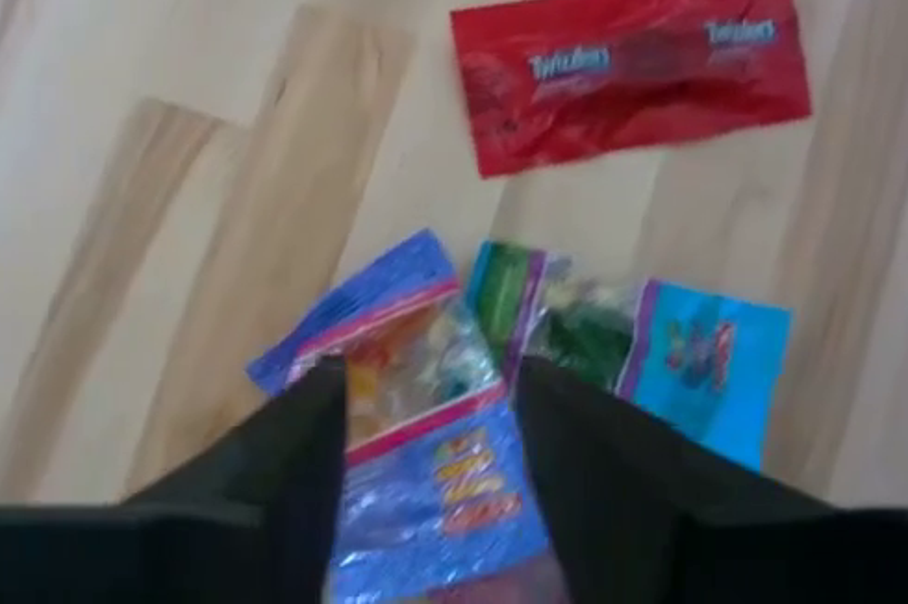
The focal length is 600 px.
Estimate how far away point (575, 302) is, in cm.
18.7
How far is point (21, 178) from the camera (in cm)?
20.5
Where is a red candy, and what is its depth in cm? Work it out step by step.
Pixel: (653, 60)
Edges: (467, 96), (798, 33)
Size in the image = sqrt((798 - 467)^2 + (96 - 33)^2) = 337 px
Physical size ≈ 11.0 cm
Distance from the camera = focal length * physical size / size in the image = 600 * 11.0 / 337 = 19.6 cm
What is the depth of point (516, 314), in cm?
18.5
